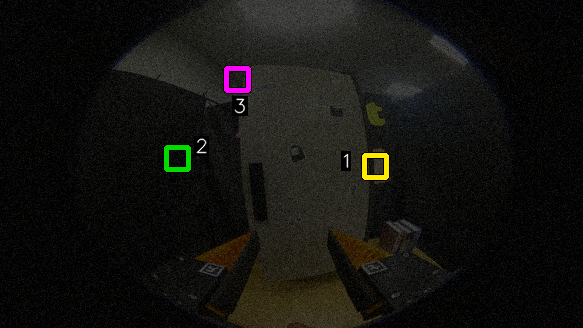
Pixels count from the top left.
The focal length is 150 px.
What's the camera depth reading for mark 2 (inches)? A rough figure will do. About 32 inches
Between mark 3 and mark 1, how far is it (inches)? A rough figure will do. About 105 inches
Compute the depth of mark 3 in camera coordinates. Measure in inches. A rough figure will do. About 82 inches
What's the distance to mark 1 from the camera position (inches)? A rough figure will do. About 40 inches
